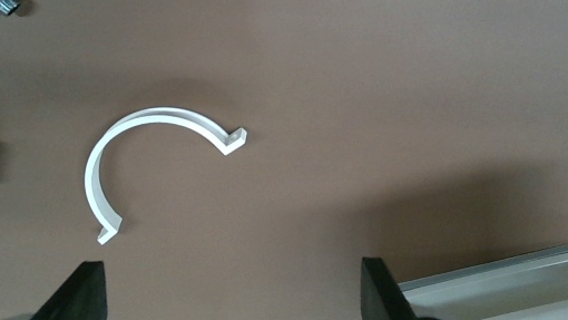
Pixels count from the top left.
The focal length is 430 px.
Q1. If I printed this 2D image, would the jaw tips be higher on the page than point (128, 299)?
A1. Yes.

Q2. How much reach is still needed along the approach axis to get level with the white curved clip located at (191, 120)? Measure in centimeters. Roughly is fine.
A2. Something like 27 cm.

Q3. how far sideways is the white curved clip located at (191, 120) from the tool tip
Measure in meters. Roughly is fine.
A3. Roughly 0.06 m to the left for the white curved clip located at (191, 120).

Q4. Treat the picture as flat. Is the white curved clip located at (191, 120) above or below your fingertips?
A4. In the picture, the white curved clip located at (191, 120) is above the fingertips.

